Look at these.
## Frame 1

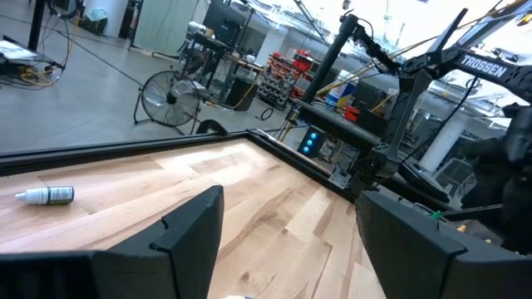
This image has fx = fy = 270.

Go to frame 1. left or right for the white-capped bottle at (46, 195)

Left.

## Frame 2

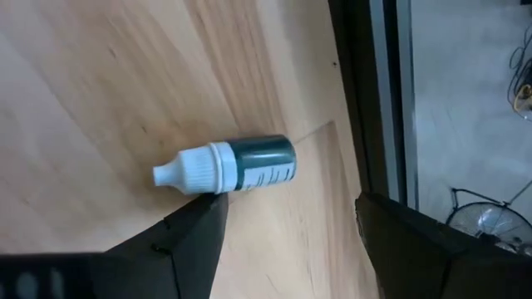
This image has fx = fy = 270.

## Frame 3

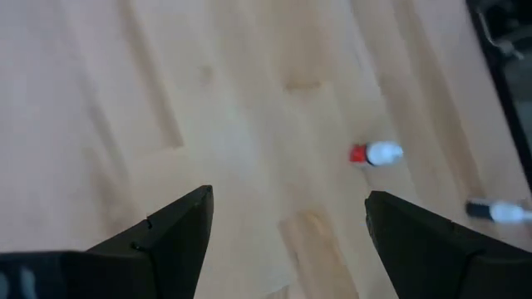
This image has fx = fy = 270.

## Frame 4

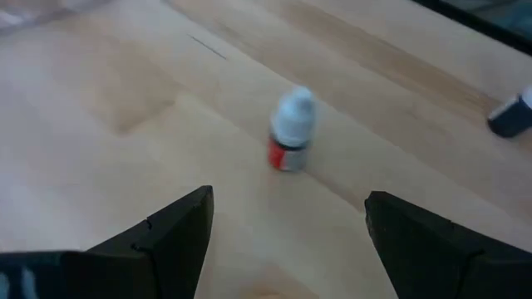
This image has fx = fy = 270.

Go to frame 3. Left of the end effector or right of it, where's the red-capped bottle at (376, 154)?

Right.

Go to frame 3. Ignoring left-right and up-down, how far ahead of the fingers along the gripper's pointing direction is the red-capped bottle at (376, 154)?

9.0 cm.

